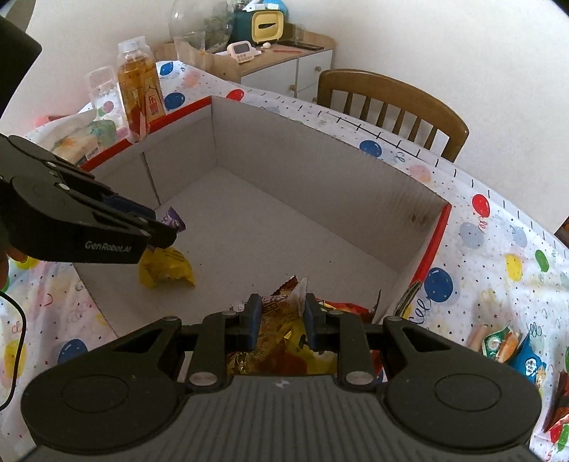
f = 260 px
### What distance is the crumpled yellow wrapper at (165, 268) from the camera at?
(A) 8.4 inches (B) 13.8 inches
(A)

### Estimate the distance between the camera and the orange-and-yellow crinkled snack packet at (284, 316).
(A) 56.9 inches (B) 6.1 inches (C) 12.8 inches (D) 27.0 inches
(B)

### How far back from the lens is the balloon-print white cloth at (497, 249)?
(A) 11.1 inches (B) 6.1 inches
(A)

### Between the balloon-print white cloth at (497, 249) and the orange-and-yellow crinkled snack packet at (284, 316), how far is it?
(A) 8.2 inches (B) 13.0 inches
(B)

